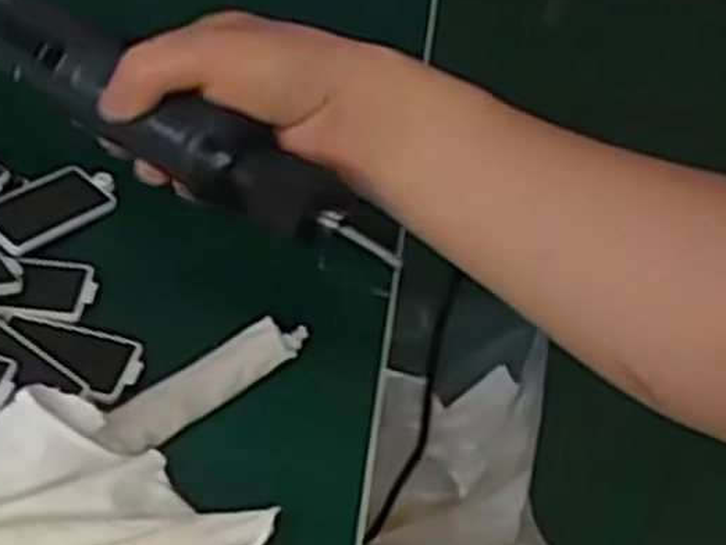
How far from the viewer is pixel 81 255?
0.49 m

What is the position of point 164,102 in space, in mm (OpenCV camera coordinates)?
(-81, -70, 452)

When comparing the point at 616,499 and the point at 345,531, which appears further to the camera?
the point at 616,499

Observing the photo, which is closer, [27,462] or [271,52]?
[27,462]

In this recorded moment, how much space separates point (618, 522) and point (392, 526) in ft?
1.23

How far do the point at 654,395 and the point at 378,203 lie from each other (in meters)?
0.13

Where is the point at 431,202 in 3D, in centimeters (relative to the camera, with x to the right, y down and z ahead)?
(2.7, -2.8, 44.9)

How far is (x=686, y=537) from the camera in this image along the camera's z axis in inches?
45.54

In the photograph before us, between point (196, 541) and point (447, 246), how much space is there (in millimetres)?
161

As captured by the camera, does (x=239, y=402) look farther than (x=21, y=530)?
Yes

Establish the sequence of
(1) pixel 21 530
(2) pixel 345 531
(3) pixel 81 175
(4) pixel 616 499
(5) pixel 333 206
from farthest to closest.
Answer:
(4) pixel 616 499, (3) pixel 81 175, (5) pixel 333 206, (2) pixel 345 531, (1) pixel 21 530

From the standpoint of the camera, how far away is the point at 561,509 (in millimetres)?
1147

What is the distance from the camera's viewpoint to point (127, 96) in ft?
1.47

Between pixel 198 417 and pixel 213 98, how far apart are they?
130 millimetres

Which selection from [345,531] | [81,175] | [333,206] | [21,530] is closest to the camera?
[21,530]

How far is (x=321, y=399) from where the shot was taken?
17.64 inches

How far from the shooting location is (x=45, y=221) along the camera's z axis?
49.3 cm

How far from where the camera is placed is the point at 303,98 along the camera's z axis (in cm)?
44.7

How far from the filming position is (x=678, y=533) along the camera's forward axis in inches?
45.44

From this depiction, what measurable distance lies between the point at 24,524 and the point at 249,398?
0.348ft

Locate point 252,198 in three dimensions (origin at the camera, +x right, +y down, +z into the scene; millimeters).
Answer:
(-45, -30, 446)

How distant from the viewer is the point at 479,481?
881mm

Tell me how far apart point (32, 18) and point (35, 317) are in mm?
138
